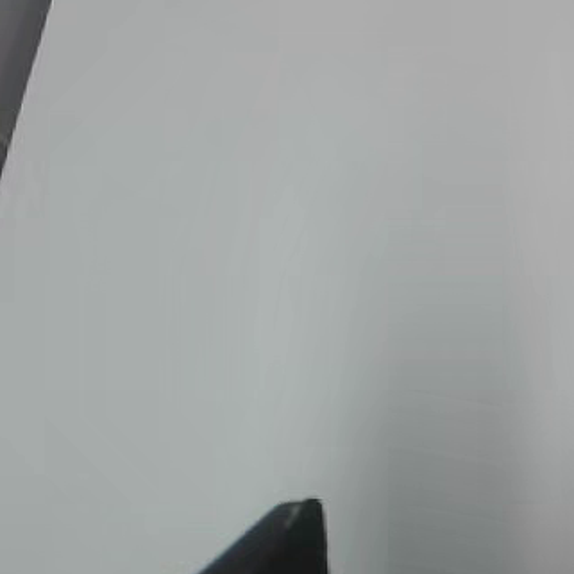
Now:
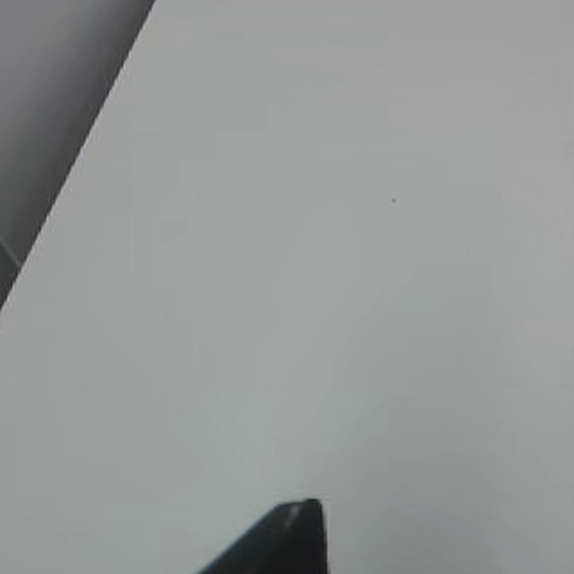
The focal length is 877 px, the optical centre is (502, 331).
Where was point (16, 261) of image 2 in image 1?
[3, 142]
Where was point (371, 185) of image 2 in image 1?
[362, 23]
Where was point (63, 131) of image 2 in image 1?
out of view
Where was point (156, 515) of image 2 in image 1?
[187, 392]
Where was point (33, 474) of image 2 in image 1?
[57, 361]
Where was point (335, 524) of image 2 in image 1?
[367, 388]
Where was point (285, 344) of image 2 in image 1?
[293, 207]
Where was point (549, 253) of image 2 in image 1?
[562, 82]
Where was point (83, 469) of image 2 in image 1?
[106, 352]
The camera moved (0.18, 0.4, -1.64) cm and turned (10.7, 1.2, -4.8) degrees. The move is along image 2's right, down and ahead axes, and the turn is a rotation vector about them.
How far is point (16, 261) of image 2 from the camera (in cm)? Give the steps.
Match in image 1: (3, 142)
Lens distortion: too large to triangulate
Estimated depth ≈ 51.1 cm
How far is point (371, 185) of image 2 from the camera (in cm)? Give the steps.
Match in image 1: (362, 23)
Lens distortion: small
Without the rotation = (362, 23) rotated by (-10.7, -1.2, 4.8) degrees = (369, 186)
Parallax in x = 369 - 371 = -2 px, too small to triangulate
Estimated depth ≈ 48.1 cm
